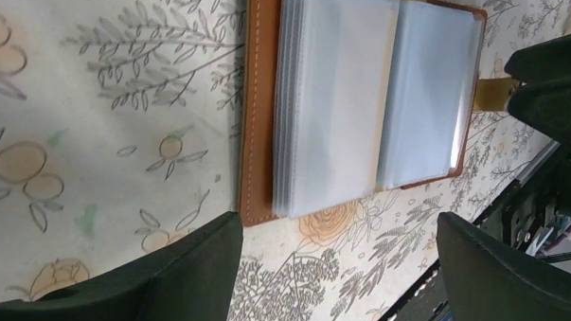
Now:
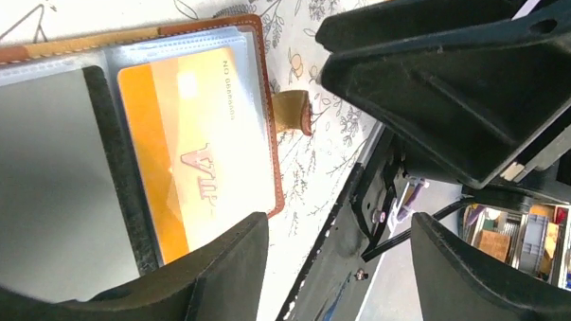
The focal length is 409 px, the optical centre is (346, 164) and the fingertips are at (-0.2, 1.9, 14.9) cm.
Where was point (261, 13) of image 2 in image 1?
[488, 16]
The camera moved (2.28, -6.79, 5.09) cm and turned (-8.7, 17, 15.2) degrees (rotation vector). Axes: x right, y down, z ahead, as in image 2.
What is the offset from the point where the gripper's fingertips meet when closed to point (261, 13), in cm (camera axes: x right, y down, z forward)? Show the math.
In image 1: (488, 16)
Lens distortion: small
Without the rotation = (488, 16) rotated by (8.7, -17, -15.2) degrees = (315, -68)
Disparity in y = -68 - 13 = -81 px
Pixels from centre = -68 - 164 = -232 px
Depth = (focal length · move down - pixels from centre · move ahead) / disparity = (409 · (-6.79) - (-232) · 5.09) / (-81) = (-2777.11 - (-1180.88)) / (-81) = -1596.23 / (-81) = 19.7 cm
Right of the camera = (x - centre x) · depth / focal length = (261 - 346) · 19.7 / 409 = -4.1 cm
Down from the camera = (y - centre y) · depth / focal length = (13 - 164) · 19.7 / 409 = -7.3 cm
Offset = (right, down, depth) - fingertips = (-4.1, -7.3, 19.7) - (-0.2, 1.9, 14.9) = (-3.9, -9.2, 4.8) cm
Would closing now pinch that exact spot? no
